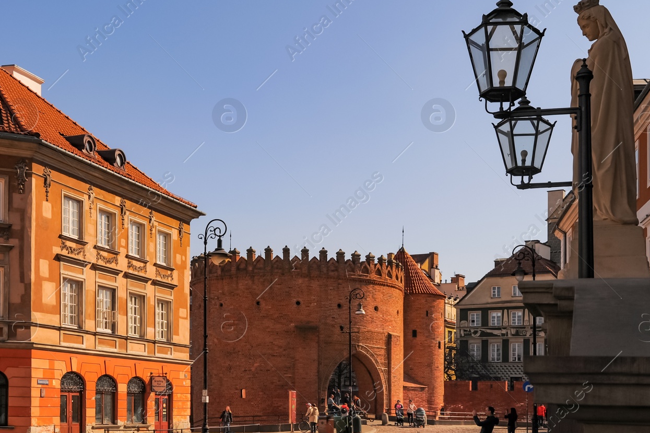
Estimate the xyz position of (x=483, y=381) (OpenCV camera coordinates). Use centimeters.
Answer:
(1247, 1297, 6951)

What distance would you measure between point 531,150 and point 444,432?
40503 mm

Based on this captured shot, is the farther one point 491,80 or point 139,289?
point 139,289

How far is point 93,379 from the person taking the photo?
105 feet

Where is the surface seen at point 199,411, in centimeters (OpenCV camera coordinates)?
(-815, 1262, 5729)

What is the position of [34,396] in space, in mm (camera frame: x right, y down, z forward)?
(-9359, 5792, 28575)

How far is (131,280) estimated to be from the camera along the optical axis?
35.1 m

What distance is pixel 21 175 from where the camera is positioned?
95.8 ft

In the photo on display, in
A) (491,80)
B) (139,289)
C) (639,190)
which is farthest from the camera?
(139,289)

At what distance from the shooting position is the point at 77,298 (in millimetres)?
31816

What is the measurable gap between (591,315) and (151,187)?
34363 millimetres

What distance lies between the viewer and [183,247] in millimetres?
39750

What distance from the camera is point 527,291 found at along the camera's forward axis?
5185 mm

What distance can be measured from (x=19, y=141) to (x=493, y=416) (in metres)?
17.6

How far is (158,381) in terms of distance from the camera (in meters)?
29.3

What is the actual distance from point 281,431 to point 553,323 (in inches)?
1666

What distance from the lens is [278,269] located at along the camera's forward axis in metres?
58.3

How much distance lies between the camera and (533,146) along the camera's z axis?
24.8 ft

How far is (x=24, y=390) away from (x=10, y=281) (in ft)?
11.6

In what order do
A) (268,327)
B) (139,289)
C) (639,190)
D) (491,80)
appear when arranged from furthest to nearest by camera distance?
(268,327) > (139,289) > (639,190) > (491,80)

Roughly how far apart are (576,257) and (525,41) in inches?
63.3

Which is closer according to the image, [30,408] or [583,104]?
[583,104]

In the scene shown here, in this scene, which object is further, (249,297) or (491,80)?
(249,297)
